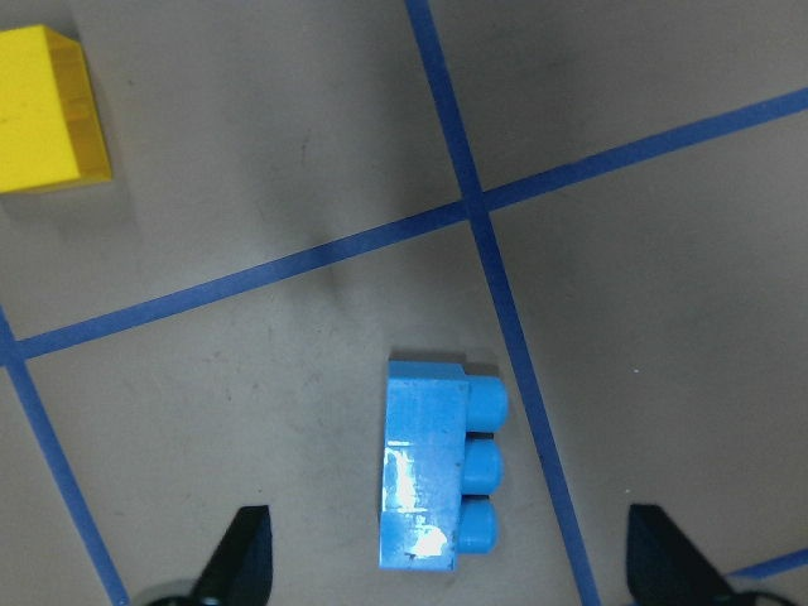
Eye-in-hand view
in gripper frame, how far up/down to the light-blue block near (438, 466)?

It's 0.03 meters down.

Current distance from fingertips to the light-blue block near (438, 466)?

0.11 meters away.

